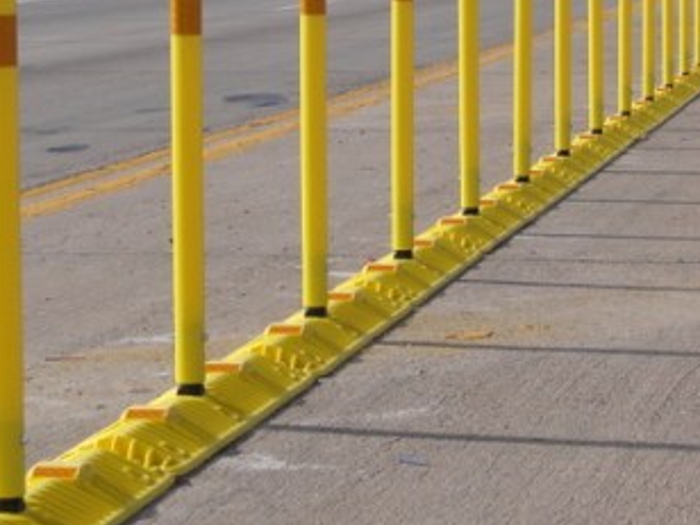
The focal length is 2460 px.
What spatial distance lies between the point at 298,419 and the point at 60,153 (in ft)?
23.9

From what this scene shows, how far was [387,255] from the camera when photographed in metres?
9.25

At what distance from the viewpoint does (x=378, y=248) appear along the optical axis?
962 cm

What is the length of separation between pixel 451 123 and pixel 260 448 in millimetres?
8909

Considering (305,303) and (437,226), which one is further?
(437,226)

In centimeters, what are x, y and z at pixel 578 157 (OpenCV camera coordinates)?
(113, -52, 1217)

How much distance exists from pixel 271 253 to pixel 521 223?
3.95 feet

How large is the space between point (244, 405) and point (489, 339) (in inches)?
52.2

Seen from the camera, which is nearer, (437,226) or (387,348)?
(387,348)

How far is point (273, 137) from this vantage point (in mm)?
14136

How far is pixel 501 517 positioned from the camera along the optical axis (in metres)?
5.61

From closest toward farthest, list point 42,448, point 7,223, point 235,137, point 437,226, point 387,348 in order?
point 7,223
point 42,448
point 387,348
point 437,226
point 235,137

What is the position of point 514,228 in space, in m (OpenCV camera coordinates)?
(0.67, -0.14, 10.04)

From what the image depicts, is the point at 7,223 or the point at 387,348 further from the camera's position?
the point at 387,348

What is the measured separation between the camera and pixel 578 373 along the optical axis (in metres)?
7.14

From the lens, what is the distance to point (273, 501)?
5.76 meters

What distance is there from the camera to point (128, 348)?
7.65 meters

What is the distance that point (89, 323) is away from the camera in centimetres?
810

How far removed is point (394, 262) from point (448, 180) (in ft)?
11.2

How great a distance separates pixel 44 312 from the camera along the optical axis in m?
8.33

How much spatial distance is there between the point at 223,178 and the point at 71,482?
6511mm

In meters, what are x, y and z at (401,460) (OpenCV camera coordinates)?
(0.13, 0.49, 6.13)

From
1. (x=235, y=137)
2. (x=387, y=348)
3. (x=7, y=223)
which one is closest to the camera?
(x=7, y=223)
